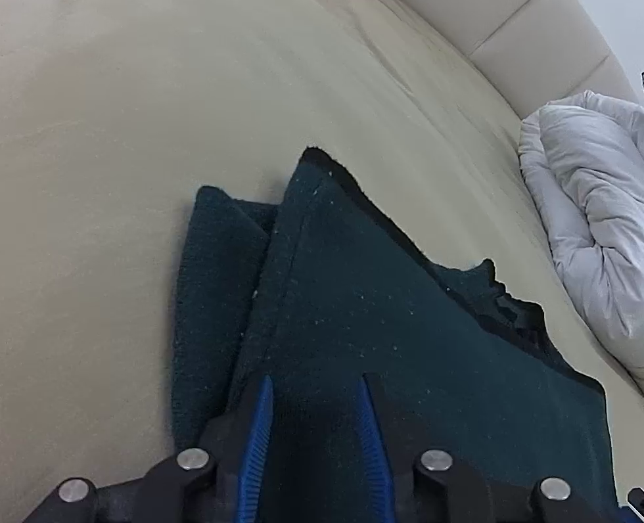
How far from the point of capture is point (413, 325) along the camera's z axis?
18.6 cm

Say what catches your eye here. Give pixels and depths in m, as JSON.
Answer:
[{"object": "cream bed sheet", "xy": [15, 166], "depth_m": 0.104}, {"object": "dark teal knitted garment", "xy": [376, 324], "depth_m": 0.169}, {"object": "rolled white duvet", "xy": [620, 238], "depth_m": 0.490}]

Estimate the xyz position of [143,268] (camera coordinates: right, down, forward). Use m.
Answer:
(-0.058, 0.002, 0.122)

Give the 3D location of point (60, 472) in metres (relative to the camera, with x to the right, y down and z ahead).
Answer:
(-0.065, 0.052, 0.074)

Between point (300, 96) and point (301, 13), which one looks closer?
point (300, 96)

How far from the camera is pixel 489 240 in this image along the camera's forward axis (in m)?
0.366

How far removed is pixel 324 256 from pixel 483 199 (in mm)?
328

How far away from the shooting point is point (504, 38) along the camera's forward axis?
127.0 centimetres

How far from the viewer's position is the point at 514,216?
520 millimetres

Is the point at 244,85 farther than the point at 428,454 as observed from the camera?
Yes

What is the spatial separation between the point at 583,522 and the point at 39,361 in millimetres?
131

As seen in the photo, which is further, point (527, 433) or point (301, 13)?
point (301, 13)

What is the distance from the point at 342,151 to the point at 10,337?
0.711 ft

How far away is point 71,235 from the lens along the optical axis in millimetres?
109

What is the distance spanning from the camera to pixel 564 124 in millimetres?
632

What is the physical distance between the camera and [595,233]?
576 millimetres

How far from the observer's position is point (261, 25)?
29.2cm

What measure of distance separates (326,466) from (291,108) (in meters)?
0.206
